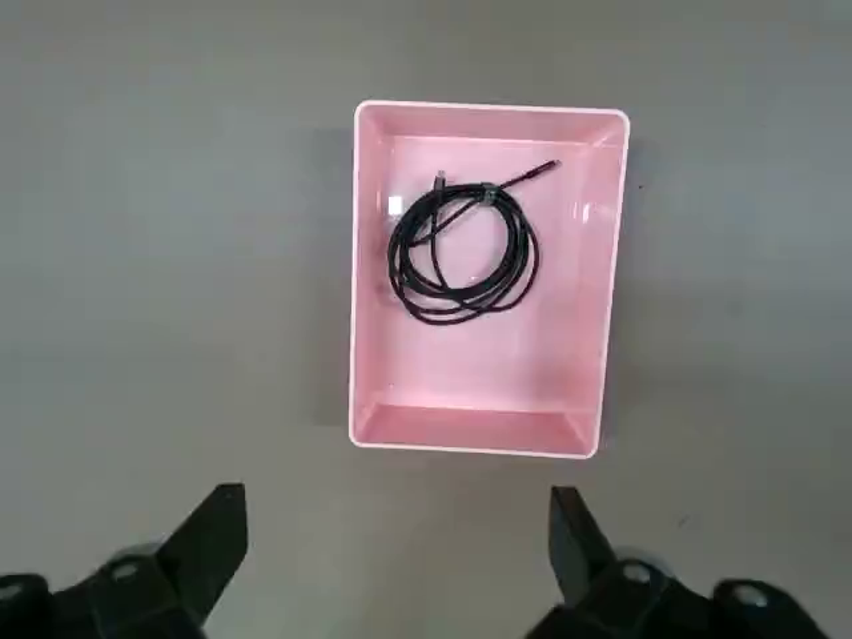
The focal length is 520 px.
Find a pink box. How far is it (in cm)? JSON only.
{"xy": [473, 430], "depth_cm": 54.7}
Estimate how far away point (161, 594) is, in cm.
8.7
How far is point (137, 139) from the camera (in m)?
0.561
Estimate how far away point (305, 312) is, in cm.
58.7
